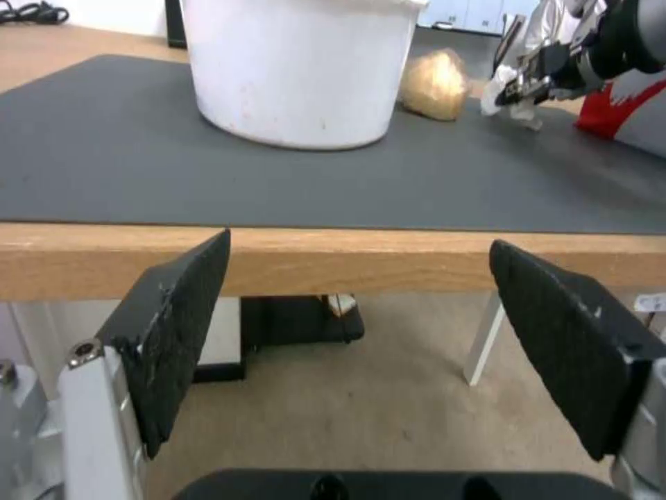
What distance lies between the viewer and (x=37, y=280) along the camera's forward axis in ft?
0.56

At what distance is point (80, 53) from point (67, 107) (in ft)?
0.78

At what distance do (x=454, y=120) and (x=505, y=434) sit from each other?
97.9 cm

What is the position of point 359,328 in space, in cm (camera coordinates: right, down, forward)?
(10.4, 22.0, 132.8)

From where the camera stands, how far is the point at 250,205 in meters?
0.21

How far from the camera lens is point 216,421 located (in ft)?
3.37

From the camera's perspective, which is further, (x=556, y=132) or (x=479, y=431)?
(x=479, y=431)

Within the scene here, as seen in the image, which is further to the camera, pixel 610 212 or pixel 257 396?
pixel 257 396

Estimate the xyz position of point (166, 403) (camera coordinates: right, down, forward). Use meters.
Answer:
(-0.043, 0.029, 0.086)

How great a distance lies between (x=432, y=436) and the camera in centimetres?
108.1

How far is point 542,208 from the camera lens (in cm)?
26.5

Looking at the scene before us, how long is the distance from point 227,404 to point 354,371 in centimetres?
44.1

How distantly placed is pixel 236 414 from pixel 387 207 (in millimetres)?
969

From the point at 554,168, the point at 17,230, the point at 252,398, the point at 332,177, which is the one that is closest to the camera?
the point at 17,230

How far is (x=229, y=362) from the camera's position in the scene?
43.17 inches

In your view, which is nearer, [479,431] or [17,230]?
[17,230]

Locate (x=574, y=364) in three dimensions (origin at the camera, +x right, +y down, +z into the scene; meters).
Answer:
(0.065, 0.022, 0.090)

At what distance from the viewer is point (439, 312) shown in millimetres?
1522

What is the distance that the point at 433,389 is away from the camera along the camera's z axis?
3.965 feet

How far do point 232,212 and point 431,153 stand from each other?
0.21 meters

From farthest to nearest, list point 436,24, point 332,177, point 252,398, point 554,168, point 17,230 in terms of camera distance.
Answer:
point 436,24 → point 252,398 → point 554,168 → point 332,177 → point 17,230

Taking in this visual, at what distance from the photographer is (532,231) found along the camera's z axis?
0.23m

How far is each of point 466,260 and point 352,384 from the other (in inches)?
40.53
